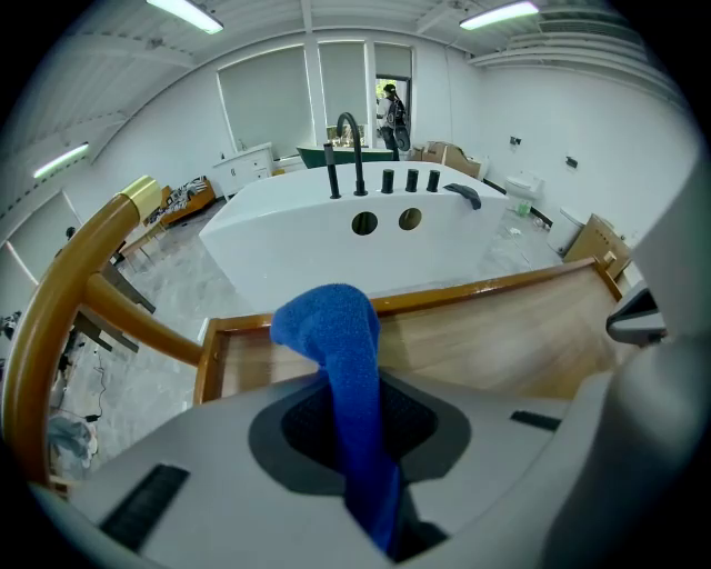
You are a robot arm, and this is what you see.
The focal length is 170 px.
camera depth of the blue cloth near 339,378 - 0.07 m
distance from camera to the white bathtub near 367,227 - 0.68 m
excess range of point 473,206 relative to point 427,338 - 0.52 m
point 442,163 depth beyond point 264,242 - 1.40 m
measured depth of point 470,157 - 2.18 m
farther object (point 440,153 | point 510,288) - point 440,153
